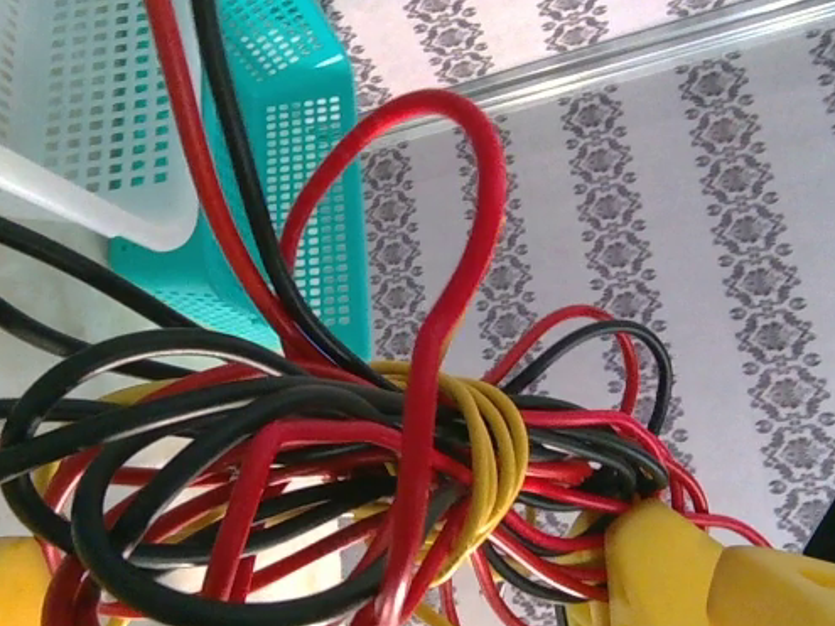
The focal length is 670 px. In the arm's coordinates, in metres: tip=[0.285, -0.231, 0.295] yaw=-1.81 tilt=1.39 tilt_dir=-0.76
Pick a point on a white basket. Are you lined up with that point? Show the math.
White basket: pixel (0, 48)
Going straight down, the gripper lands at: (379, 575)
Offset right in the image ≈ 0.057 m (as if seen from straight overhead; perspective puts the point's pixel left of the landing spot)
Offset up in the image ≈ 0.329 m
Image right, in the arm's axes = (cos(yaw), sin(yaw)) = (cos(-1.81), sin(-1.81)) = (-0.237, -0.972)
Image up, in the arm's axes = (-sin(yaw), cos(yaw)) = (0.972, -0.237)
Move = offset right × image right + offset up × image up = 0.057 × (-0.237, -0.972) + 0.329 × (0.972, -0.237) = (0.306, -0.133) m
Target = tip + move = (0.285, -0.231) + (0.306, -0.133) = (0.591, -0.364) m
Length of the move = √(0.306² + (-0.133)²) = 0.334 m
Lined up (within 0.02 m)? 0.334 ≥ 0.02, so no
